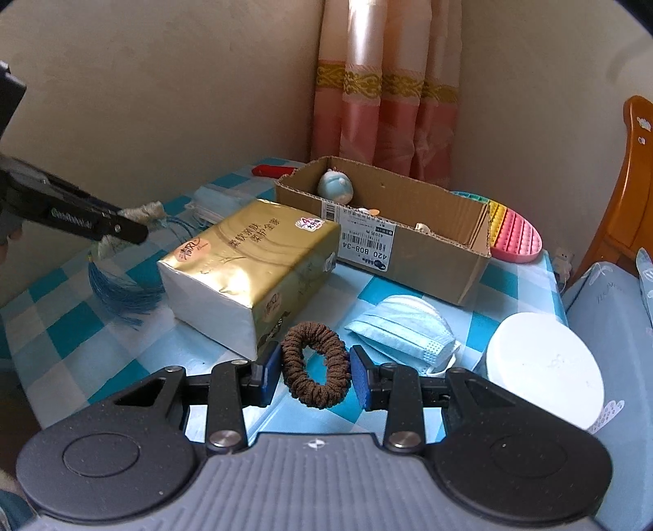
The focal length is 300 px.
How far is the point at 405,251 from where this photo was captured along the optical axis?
27.9 centimetres

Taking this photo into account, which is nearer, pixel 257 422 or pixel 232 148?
pixel 257 422

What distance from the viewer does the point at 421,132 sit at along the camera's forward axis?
700 mm

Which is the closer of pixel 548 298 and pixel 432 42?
pixel 548 298

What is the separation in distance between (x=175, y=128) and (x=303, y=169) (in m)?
0.22

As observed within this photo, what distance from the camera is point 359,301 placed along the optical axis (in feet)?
0.93

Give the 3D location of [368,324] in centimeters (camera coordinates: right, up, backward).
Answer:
(4.0, -3.5, -23.4)

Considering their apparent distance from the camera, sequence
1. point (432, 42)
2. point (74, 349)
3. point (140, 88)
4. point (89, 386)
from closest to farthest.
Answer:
point (89, 386) → point (74, 349) → point (140, 88) → point (432, 42)

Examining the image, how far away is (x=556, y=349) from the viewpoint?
6.06 inches

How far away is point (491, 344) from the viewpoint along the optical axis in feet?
0.55

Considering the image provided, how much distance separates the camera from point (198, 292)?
0.668 feet

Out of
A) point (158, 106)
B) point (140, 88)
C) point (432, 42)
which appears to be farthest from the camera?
point (432, 42)

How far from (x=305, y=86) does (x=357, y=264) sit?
0.51m

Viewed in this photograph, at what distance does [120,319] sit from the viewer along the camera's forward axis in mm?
238

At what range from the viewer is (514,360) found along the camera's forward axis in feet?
0.49

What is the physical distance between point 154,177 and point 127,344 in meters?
0.28

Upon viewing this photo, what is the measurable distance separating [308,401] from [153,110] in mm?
418

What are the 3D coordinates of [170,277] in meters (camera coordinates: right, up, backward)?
(-0.112, 0.003, -0.212)

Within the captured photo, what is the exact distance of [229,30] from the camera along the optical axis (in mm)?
353

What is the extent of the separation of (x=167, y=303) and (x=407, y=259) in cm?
23.2

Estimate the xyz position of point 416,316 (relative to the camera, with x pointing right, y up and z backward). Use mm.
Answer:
(77, -28, -229)

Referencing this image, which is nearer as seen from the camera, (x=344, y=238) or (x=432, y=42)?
(x=344, y=238)

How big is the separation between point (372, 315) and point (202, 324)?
13.7 centimetres
